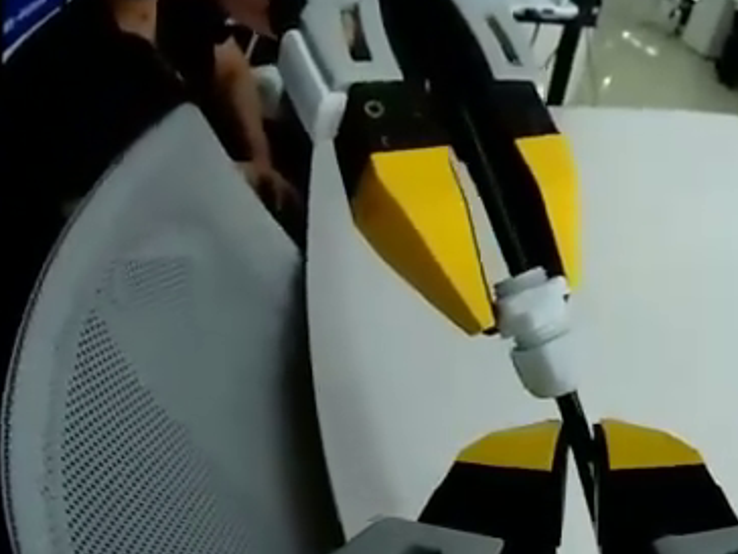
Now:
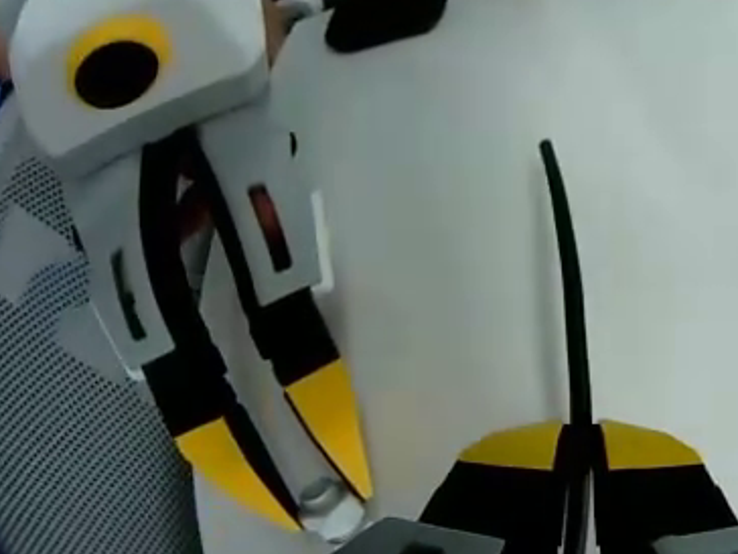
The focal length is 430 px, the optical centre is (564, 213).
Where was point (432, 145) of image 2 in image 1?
hidden
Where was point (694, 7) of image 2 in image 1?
[600, 153]
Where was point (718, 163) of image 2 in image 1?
[614, 250]
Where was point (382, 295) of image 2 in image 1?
hidden
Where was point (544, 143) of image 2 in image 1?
hidden
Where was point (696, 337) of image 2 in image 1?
[609, 327]
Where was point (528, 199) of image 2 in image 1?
hidden
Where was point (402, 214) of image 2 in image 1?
hidden
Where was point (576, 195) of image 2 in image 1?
hidden
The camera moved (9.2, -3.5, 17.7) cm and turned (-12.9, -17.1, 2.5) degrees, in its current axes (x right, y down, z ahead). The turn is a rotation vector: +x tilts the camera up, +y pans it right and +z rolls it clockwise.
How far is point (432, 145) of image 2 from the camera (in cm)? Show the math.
In image 1: hidden, so can't triangulate
Depth by eye ≈ 21.9 cm
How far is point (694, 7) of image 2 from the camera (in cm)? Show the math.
In image 1: (600, 153)
Lens distortion: too large to triangulate
Depth by eye ≈ 30.9 cm
